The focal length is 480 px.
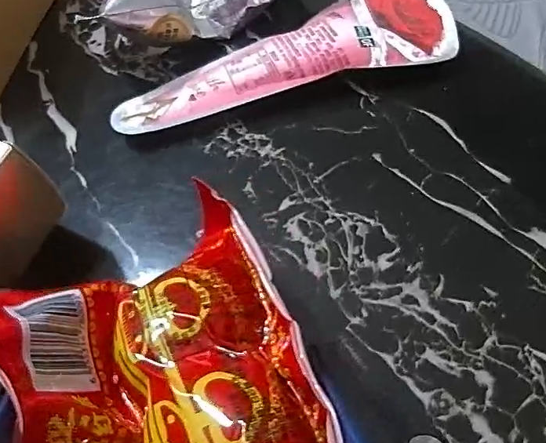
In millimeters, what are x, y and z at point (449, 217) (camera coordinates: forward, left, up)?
(151, -58, 1)

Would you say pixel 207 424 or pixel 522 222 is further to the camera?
pixel 522 222

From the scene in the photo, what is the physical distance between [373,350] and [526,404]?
49 mm

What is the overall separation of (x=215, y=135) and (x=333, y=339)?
9.5cm

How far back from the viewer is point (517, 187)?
152mm

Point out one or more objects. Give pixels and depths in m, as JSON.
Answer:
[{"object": "red snack packet", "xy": [158, 415], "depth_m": 0.091}]

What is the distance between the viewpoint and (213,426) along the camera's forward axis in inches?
3.42

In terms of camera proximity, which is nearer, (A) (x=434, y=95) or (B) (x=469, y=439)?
(B) (x=469, y=439)

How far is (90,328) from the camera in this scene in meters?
0.103

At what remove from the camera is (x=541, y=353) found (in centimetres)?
12.1

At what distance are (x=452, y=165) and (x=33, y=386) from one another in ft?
0.477

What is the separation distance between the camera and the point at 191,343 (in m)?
0.099

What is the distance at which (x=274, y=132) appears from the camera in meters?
0.184

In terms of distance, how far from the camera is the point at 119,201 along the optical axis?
179 millimetres

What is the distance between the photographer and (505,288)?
0.439 feet

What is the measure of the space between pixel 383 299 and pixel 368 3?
0.461 feet

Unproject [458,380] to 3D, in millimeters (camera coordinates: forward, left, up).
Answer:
(122, -53, -43)

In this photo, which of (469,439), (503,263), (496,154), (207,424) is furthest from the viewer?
(496,154)
